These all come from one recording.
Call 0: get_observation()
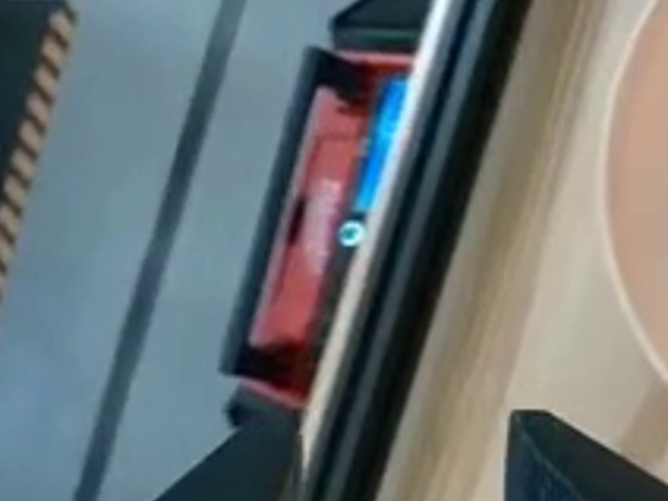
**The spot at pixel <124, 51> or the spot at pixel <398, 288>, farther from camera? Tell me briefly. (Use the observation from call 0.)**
The spot at pixel <124, 51>.

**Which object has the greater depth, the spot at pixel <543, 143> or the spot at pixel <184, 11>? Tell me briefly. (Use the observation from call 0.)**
The spot at pixel <184, 11>.

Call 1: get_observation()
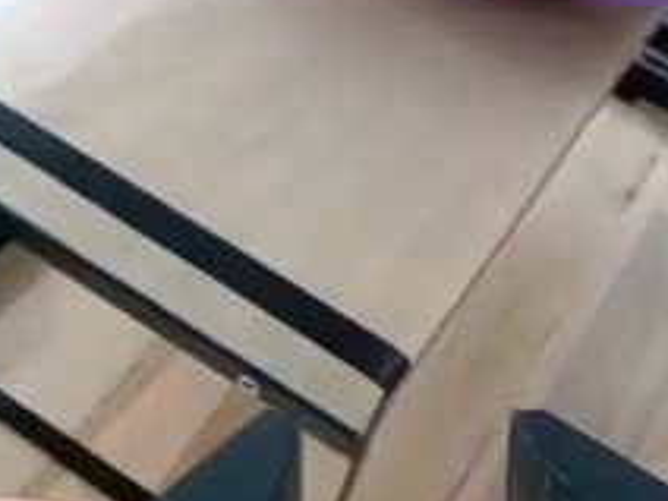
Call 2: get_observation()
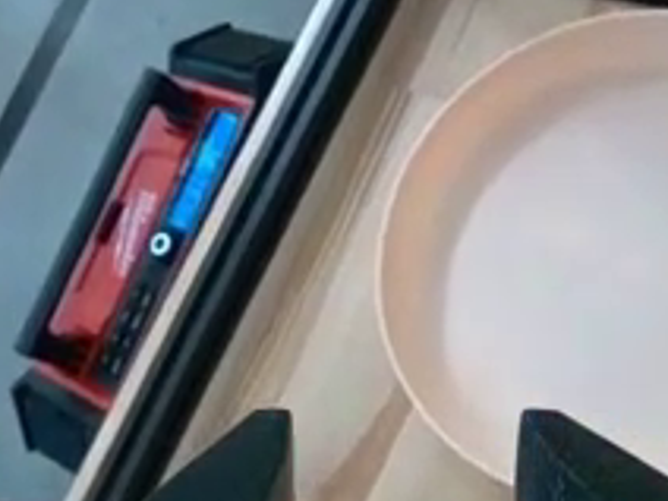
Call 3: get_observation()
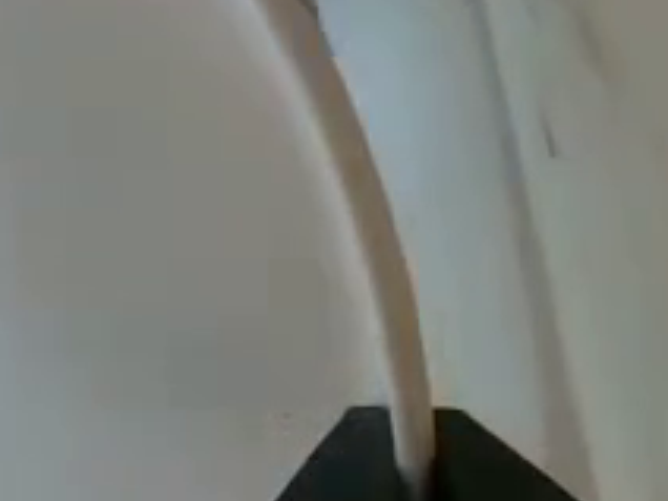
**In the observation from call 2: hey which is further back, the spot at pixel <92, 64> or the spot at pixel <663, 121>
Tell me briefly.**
The spot at pixel <92, 64> sits farther back.

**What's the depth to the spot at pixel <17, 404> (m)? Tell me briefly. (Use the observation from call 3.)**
Maybe 0.13 meters.

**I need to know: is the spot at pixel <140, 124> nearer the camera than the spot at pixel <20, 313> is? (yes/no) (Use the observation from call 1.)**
Yes.

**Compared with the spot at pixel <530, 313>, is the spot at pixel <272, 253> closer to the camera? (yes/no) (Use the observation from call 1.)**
Yes.

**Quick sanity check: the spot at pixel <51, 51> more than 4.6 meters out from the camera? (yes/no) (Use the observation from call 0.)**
No.

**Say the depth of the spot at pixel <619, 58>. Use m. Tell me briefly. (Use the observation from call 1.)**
I'd say 0.40 meters.

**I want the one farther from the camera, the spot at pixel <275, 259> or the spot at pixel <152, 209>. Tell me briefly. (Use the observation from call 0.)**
The spot at pixel <152, 209> is more distant.

